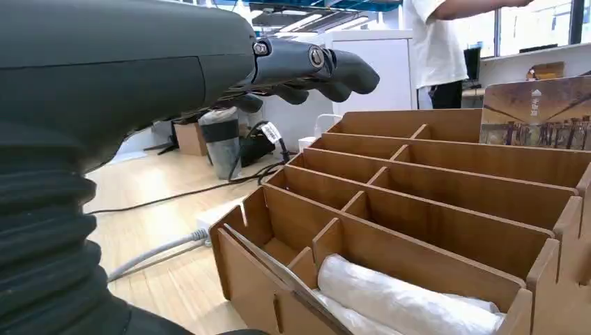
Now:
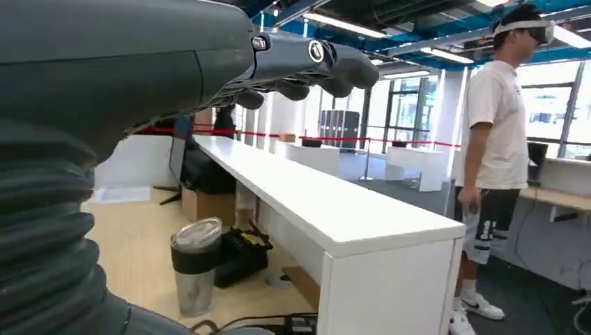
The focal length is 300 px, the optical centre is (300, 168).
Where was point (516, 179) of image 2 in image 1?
[457, 73]
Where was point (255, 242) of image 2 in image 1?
[258, 134]
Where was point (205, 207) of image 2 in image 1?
[203, 137]
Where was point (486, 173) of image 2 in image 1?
[431, 72]
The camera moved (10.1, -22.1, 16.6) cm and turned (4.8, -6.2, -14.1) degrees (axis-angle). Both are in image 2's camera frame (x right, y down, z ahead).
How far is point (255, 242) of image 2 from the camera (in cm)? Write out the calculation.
Same point in image 1: (258, 134)
Lens distortion: small
Without the rotation = (258, 134) rotated by (-4.8, 6.2, 14.1) degrees = (297, 154)
Parallax in y = 154 − 242 = -88 px
Pixels from centre = 154 − 168 = -14 px
Depth = (focal length × move down − pixels from centre × move ahead) ÷ parallax = (300 × (-22.1) − (-14) × 16.6) ÷ (-88) = (-6630 − (-232.4)) ÷ (-88) = -6397.6 ÷ (-88) = 72.7 cm
